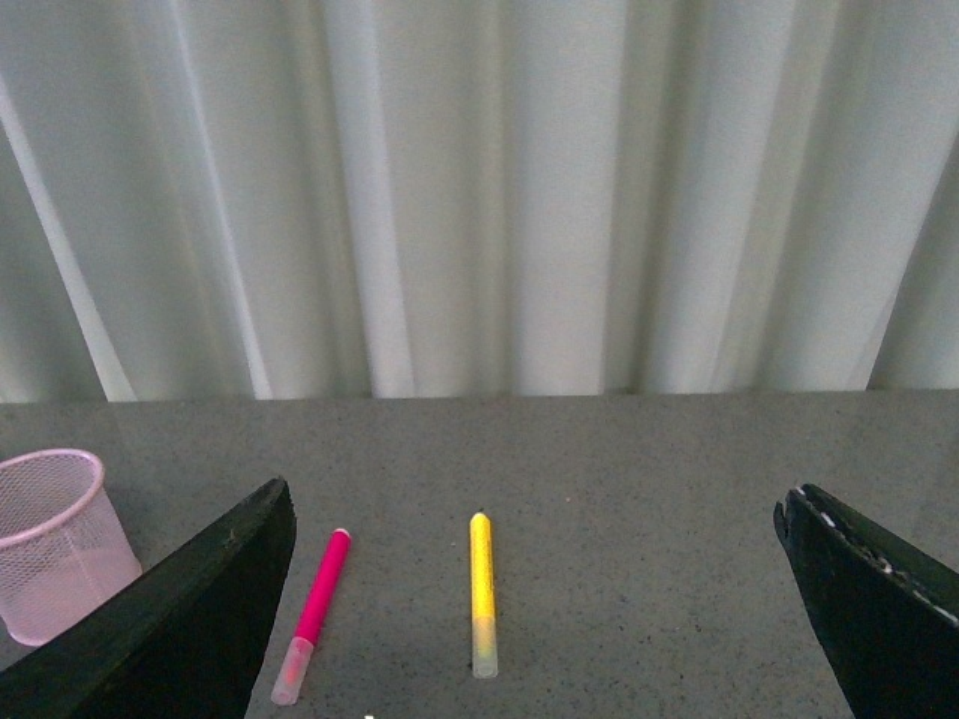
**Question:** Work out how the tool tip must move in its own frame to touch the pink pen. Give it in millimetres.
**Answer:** left by 123 millimetres, down by 271 millimetres, forward by 127 millimetres

